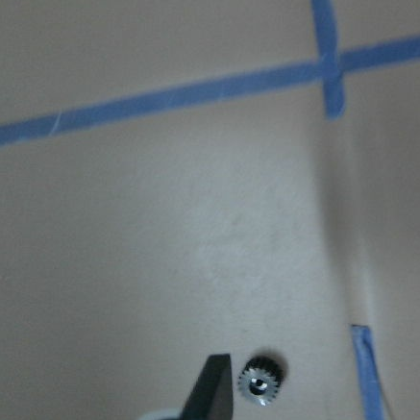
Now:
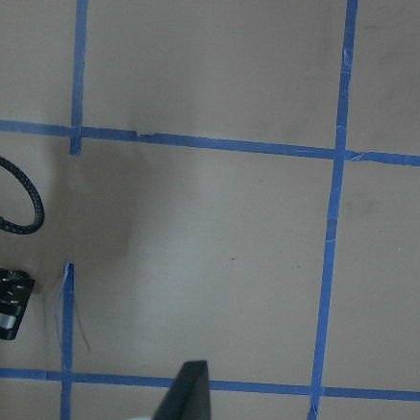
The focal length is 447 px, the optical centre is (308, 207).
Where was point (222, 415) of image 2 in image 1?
out of view
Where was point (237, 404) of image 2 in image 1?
out of view
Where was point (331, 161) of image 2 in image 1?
out of view
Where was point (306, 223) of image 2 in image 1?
out of view
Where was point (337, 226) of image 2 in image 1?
out of view
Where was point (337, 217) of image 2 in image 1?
out of view
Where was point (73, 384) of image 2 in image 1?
out of view
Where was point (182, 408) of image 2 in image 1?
on the gripper
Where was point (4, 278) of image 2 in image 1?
moved
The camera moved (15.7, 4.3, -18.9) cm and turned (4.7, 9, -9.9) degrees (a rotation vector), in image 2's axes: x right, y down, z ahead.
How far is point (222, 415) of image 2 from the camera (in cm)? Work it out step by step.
Match in image 1: out of view, so can't triangulate
Depth: about 45.3 cm
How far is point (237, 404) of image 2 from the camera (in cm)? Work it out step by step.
Match in image 1: out of view, so can't triangulate
Depth: about 45.2 cm
